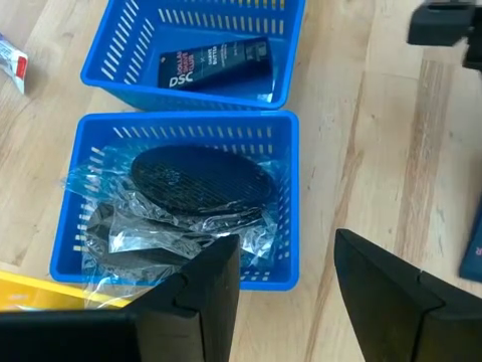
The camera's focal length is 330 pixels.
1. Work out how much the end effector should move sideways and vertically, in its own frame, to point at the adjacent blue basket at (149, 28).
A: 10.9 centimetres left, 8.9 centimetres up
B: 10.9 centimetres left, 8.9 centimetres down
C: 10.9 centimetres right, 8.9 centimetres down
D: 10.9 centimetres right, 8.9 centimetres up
A
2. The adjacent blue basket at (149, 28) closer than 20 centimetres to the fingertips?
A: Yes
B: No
B
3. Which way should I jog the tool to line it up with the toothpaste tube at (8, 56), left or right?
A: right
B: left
B
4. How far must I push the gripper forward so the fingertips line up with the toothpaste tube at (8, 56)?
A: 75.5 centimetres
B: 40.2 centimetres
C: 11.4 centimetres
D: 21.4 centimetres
D
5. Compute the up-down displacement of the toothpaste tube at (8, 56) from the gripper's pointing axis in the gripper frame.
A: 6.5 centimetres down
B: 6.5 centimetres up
B
